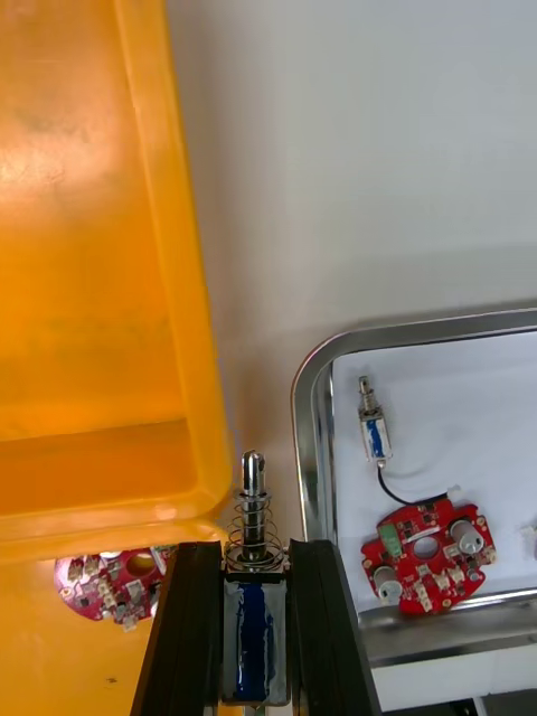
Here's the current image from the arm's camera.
1. Estimate how far from the lens the metal tray seen at (310, 403) is.
a: 52.3 centimeters
b: 23.7 centimeters
c: 35.2 centimeters
d: 16.0 centimeters
b: 23.7 centimeters
2. Quick one: depth of the spot at pixel (244, 614)?
a: 9.1 centimeters
b: 5.8 centimeters
a: 9.1 centimeters
3. Who's closer to the camera, the spot at pixel (321, 59) or the spot at pixel (165, 693)?
a: the spot at pixel (321, 59)
b: the spot at pixel (165, 693)
b: the spot at pixel (165, 693)
4. What depth would a depth sensor at the camera report for the spot at pixel (209, 452)?
a: 39.8 centimeters
b: 78.1 centimeters
c: 20.2 centimeters
c: 20.2 centimeters
5. Taking 16 centimeters as the threshold, is the spot at pixel (29, 648) beyond it from the camera?
a: Yes
b: No
a: Yes
6. Please verify whether the lens is less than 10 centimeters from the spot at pixel (492, 389).
a: Yes
b: No
b: No
7. For this image, determine the depth of the spot at pixel (515, 312).
a: 15.4 centimeters
b: 23.2 centimeters
c: 52.2 centimeters
d: 34.8 centimeters
b: 23.2 centimeters
8. Find the real distance, not the image one, between the metal tray seen at (310, 403) and the spot at pixel (29, 648).
a: 28.7 centimeters
b: 18.6 centimeters
a: 28.7 centimeters
